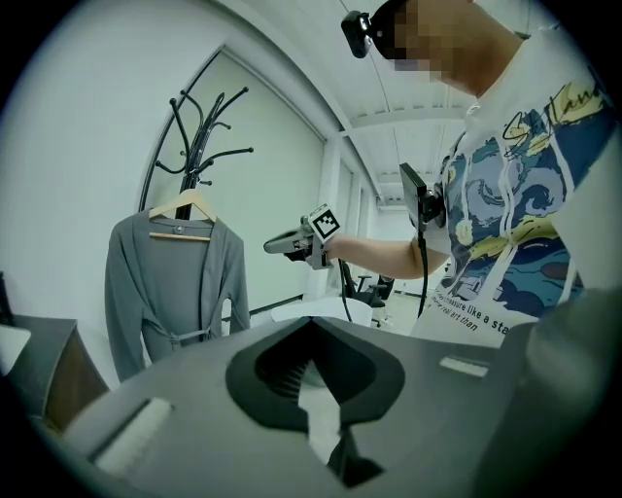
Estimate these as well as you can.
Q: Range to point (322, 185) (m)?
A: Looks like 1.703 metres.
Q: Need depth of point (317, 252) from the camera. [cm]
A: Roughly 35.0 centimetres.
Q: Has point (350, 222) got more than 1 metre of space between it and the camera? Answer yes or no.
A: Yes
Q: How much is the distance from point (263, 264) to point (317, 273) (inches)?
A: I'd say 26.8 inches.
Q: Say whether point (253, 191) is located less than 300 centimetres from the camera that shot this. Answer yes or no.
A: Yes
